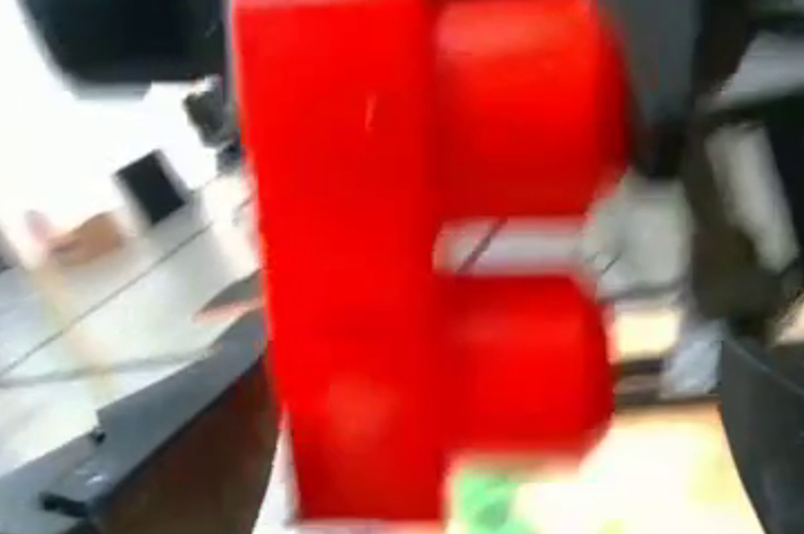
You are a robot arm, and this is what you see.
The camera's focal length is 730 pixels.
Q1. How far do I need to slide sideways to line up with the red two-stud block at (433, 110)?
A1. Left by 1.1 cm

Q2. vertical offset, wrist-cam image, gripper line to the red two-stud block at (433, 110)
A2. Up by 4.3 cm

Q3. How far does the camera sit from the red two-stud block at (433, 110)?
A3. Around 7.6 cm

